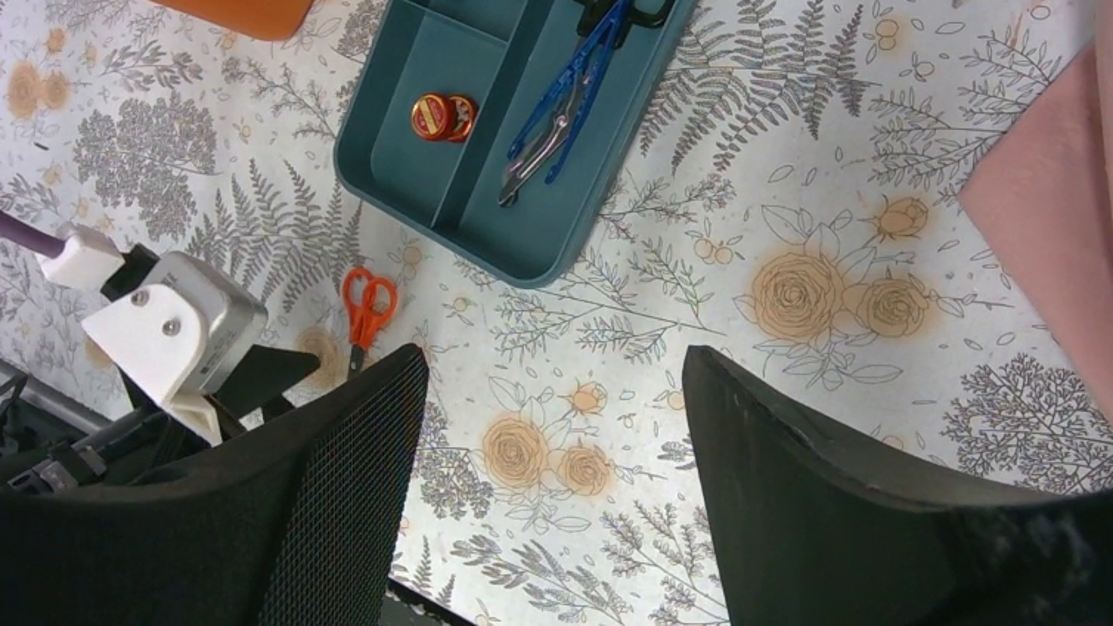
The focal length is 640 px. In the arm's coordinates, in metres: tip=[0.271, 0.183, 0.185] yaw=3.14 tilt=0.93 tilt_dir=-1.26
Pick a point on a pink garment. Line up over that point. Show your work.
Pink garment: pixel (1070, 191)
Where the gripper would land: (700, 311)
Gap right in the picture ≈ 0.148 m
Gap up in the picture ≈ 0.050 m
Picture right, in the arm's axes = (cos(yaw), sin(yaw)) = (cos(3.14), sin(3.14)) = (-1.000, 0.002)
Picture up, in the arm's axes = (-sin(yaw), cos(yaw)) = (-0.002, -1.000)
Move = gap right × picture right + gap up × picture up = 0.148 × (-1.000, 0.002) + 0.050 × (-0.002, -1.000) = (-0.148, -0.050) m
Goal = tip + move = (0.271, 0.183) + (-0.148, -0.050) = (0.123, 0.133) m
Distance to move = √((-0.148)² + (-0.050)²) = 0.156 m
Already lined up (within 0.02 m)? 0.156 ≥ 0.02, so no
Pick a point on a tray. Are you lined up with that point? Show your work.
Tray: pixel (484, 43)
Where the gripper would land: (700, 311)
Gap right in the picture ≈ -0.117 m
Gap up in the picture ≈ 0.147 m
Picture right, in the arm's axes = (cos(yaw), sin(yaw)) = (cos(3.14), sin(3.14)) = (-1.000, 0.002)
Picture up, in the arm's axes = (-sin(yaw), cos(yaw)) = (-0.002, -1.000)
Move = gap right × picture right + gap up × picture up = -0.117 × (-1.000, 0.002) + 0.147 × (-0.002, -1.000) = (0.117, -0.147) m
Goal = tip + move = (0.271, 0.183) + (0.117, -0.147) = (0.388, 0.036) m
Distance to move = √(0.117² + (-0.147)²) = 0.188 m
Lined up (within 0.02 m)? 0.188 ≥ 0.02, so no
